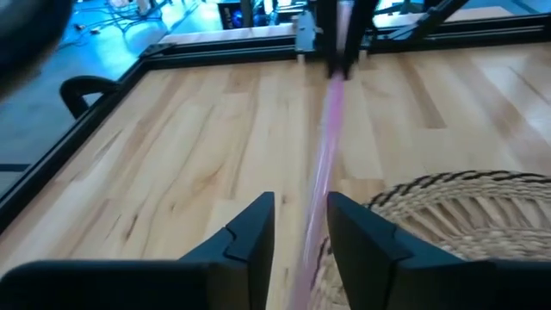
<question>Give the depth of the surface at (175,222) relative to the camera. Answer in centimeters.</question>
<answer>About 28.7 cm.</answer>
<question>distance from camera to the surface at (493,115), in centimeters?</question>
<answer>About 34.8 cm.</answer>
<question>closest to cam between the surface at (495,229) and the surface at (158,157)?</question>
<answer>The surface at (495,229).</answer>
